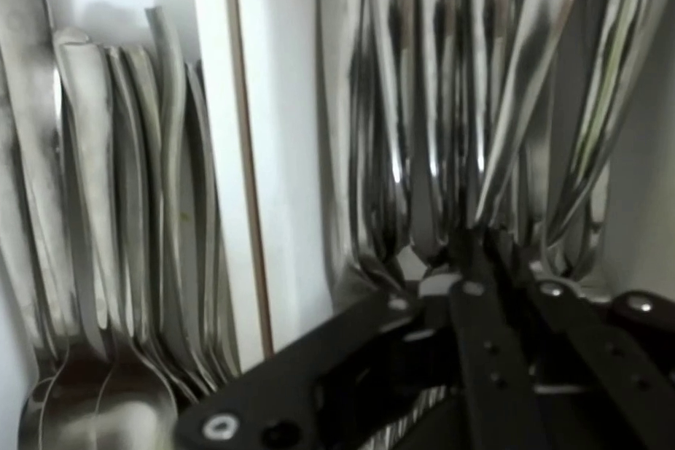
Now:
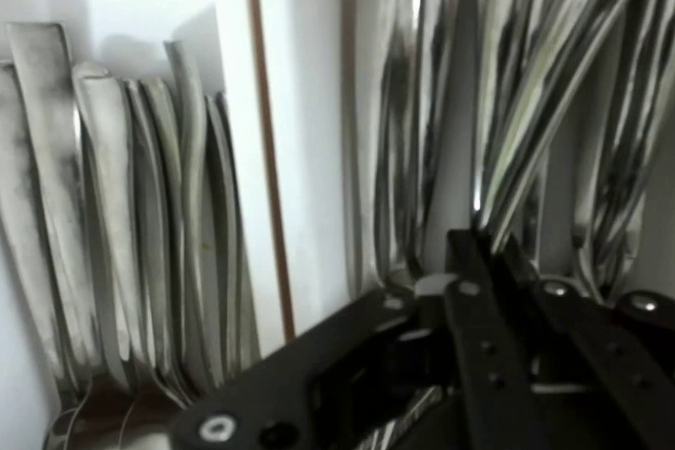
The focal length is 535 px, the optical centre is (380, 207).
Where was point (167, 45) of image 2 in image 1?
[148, 12]
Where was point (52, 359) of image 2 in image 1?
[31, 326]
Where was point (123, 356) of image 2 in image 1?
[101, 324]
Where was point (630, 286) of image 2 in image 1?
[602, 260]
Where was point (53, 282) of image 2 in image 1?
[33, 249]
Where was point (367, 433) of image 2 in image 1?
on the gripper
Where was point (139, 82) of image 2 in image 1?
[120, 48]
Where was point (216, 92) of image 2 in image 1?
[196, 60]
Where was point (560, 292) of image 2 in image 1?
on the gripper
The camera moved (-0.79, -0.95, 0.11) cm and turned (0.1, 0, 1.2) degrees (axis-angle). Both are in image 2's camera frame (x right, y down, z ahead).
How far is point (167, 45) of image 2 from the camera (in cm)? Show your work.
In image 1: (148, 12)
Lens distortion: small
With the camera's turn undone = (148, 12) rotated by (-0.1, 0, -1.2) degrees = (144, 18)
Parallax in y = 18 - 45 = -27 px
Pixels from centre = 18 - 207 = -189 px
Depth = (focal length * move down - pixels from centre * move ahead) / parallax = (535 * (-0.95) - (-189) * 0.11) / (-27) = (-508.25 - (-20.79)) / (-27) = -487.46 / (-27) = 18.1 cm
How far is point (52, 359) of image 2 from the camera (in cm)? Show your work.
In image 1: (31, 326)
Lens distortion: small
With the camera's turn undone = (31, 326) rotated by (-0.1, 0, -1.2) degrees = (33, 334)
Parallax in y = 334 - 359 = -25 px
Pixels from centre = 334 - 207 = 127 px
Depth = (focal length * move down - pixels from centre * move ahead) / parallax = (535 * (-0.95) - 127 * 0.11) / (-25) = (-508.25 - 13.97) / (-25) = -522.22 / (-25) = 20.9 cm
